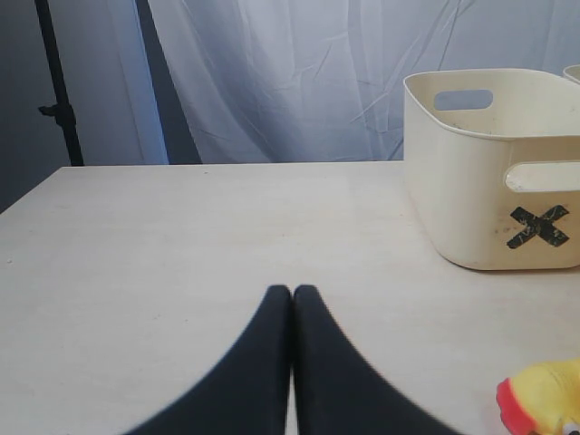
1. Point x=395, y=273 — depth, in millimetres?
439 millimetres
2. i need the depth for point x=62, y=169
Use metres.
0.725 metres
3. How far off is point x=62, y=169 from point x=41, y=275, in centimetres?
30.6 centimetres
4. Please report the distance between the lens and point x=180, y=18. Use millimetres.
840 millimetres
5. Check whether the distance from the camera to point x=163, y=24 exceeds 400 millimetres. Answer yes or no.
yes
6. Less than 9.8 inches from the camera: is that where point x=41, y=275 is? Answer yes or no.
no
